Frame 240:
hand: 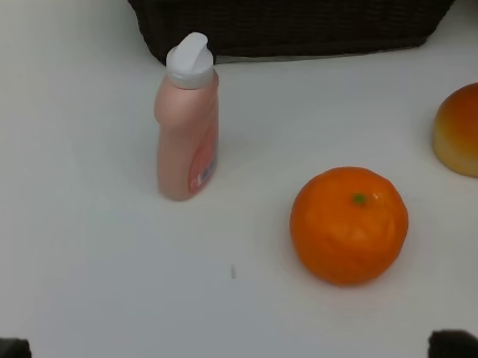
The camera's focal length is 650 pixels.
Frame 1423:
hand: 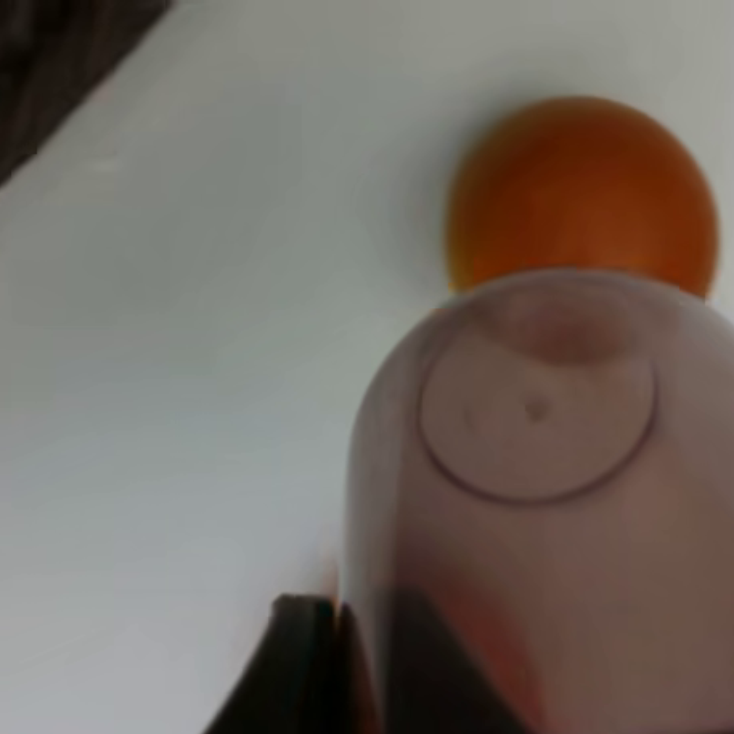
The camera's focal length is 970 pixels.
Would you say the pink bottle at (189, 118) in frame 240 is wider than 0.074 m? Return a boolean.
False
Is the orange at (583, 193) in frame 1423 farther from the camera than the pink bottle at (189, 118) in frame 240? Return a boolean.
False
